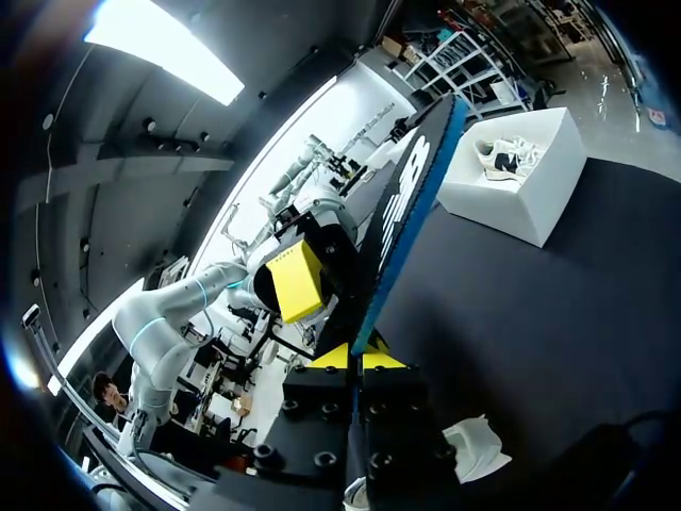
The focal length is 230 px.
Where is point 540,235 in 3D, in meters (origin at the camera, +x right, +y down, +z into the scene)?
(0.332, -0.047, 0.302)

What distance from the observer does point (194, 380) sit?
3.33 m

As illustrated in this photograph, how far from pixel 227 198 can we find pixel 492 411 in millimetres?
5105

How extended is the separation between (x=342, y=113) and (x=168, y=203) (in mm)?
3979

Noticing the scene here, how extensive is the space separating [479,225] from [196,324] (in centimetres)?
665.6

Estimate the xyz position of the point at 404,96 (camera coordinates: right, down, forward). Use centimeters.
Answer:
(101.6, -347.2, 366.6)

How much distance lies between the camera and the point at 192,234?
167.11 inches

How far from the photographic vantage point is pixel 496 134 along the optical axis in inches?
19.31

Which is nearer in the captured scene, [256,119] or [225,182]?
[256,119]

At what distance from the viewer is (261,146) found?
3.86m

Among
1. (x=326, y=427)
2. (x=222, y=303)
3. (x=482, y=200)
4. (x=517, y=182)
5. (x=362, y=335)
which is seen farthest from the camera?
(x=222, y=303)

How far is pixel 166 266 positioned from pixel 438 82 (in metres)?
6.66

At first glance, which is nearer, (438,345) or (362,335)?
(362,335)

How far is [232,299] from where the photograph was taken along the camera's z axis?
583 mm

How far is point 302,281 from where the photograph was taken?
0.325ft

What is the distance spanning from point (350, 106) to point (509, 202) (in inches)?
187.41

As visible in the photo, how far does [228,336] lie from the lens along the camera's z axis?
4620mm

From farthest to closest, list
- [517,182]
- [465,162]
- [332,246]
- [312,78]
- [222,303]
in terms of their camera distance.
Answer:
[222,303] → [312,78] → [465,162] → [517,182] → [332,246]

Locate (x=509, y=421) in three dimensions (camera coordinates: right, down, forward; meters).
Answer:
(0.211, 0.219, 0.193)

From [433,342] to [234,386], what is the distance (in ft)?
16.30

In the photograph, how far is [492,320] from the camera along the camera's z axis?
0.33m

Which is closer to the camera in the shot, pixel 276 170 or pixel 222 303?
pixel 276 170

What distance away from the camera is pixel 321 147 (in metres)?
1.37
